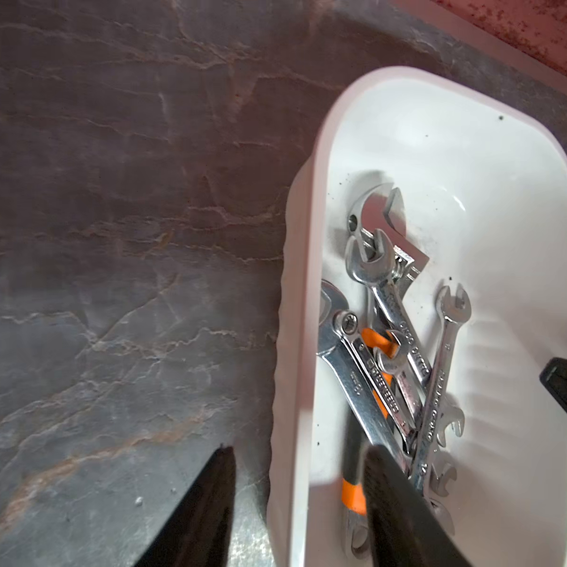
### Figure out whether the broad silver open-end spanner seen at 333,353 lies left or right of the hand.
right

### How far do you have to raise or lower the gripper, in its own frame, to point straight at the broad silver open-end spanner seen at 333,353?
21 millimetres down

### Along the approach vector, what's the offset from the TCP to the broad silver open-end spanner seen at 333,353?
74 millimetres

